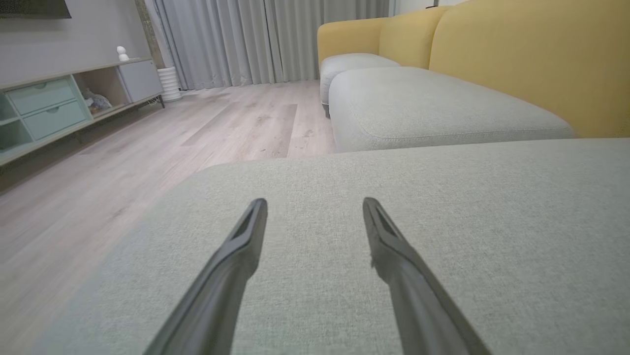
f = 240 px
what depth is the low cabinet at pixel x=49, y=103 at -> approximately 1.395 m
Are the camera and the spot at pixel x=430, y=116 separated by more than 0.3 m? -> yep
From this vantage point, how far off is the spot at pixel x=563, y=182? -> approximately 0.274 m
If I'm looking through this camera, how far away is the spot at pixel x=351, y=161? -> approximately 0.389 m
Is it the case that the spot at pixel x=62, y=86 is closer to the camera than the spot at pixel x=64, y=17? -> yep
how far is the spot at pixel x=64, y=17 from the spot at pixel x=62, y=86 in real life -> approximately 0.749 m
